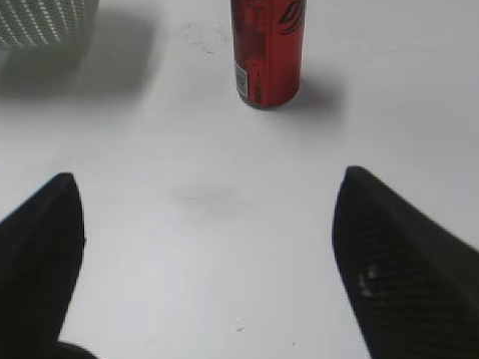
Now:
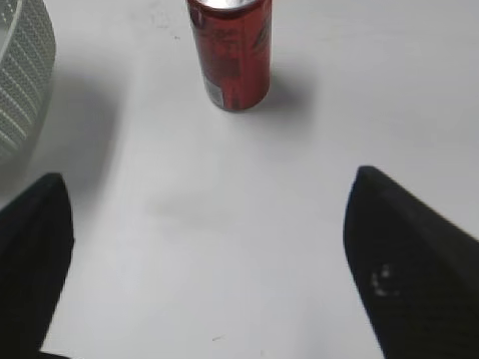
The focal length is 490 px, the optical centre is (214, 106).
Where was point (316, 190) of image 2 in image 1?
hidden
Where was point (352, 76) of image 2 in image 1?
[381, 87]
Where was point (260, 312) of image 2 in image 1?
[292, 302]
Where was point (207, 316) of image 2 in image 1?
[234, 305]
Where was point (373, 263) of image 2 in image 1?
on the gripper
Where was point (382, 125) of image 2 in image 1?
[414, 128]
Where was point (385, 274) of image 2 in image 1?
on the gripper
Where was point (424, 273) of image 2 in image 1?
on the gripper
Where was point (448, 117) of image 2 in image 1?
out of view
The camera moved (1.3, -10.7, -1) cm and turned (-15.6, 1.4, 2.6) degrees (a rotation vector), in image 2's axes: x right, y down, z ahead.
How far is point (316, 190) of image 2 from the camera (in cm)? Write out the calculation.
Same point in image 1: hidden, so can't triangulate
Depth ≈ 36.5 cm
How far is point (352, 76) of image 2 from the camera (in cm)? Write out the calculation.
Same point in image 1: (381, 87)
Lens distortion: small
With the camera's turn undone = (381, 87) rotated by (15.6, -1.4, -2.6) degrees = (372, -59)
Shift in y = -59 − 76 = -135 px
Pixels from centre = -59 − 106 = -165 px
Depth = (focal length × move down − pixels from centre × move ahead) / shift = (490 × (-10.7) − (-165) × (-1)) / (-135) = (-5243 − 165) / (-135) = -5408 / (-135) = 40.1 cm
